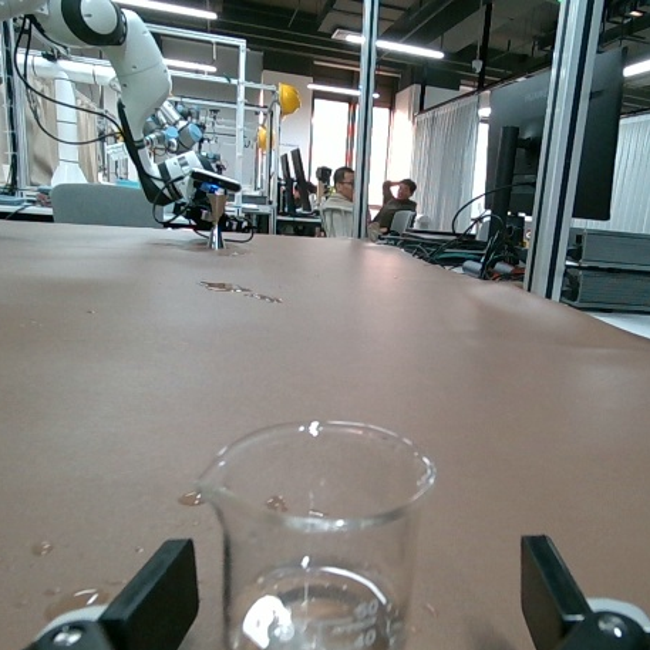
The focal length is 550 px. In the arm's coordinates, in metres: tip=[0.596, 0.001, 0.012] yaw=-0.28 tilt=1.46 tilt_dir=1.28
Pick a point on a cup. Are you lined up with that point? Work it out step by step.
Cup: at (316, 501)
Going straight down, the gripper lands at: (355, 598)
Error right in the image ~ -0.019 m
Error up in the image ~ 0.059 m
Image right, in the arm's axes = (cos(yaw), sin(yaw)) = (cos(-0.28), sin(-0.28)) = (0.961, -0.276)
Image up, in the arm's axes = (-sin(yaw), cos(yaw)) = (0.276, 0.961)
Move = error right * image right + error up * image up = -0.019 * (0.961, -0.276) + 0.059 * (0.276, 0.961) = (-0.002, 0.062) m
Goal = tip + move = (0.596, 0.001) + (-0.002, 0.062) = (0.594, 0.063) m
Length of the move = sqrt((-0.002)**2 + 0.062**2) = 0.062 m
Lined up (within 0.02 m)? 0.062 >= 0.02, so no
